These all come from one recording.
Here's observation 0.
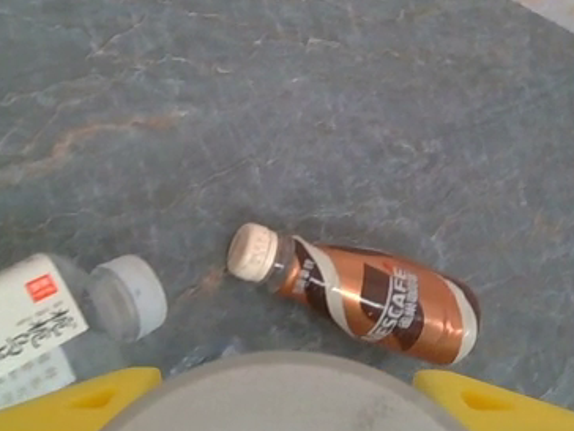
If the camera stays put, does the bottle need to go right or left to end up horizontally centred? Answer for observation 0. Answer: Left
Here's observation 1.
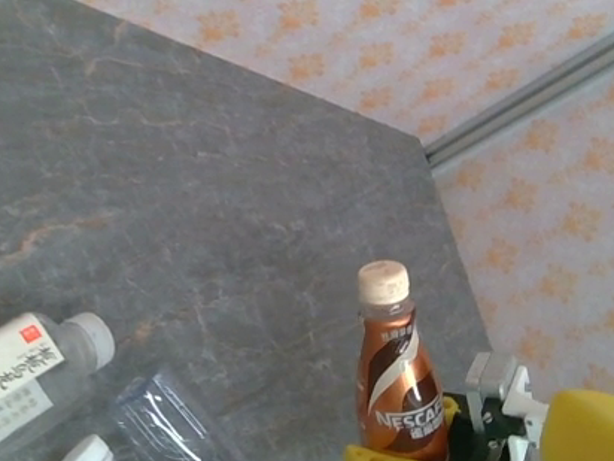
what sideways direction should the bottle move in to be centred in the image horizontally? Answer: Left
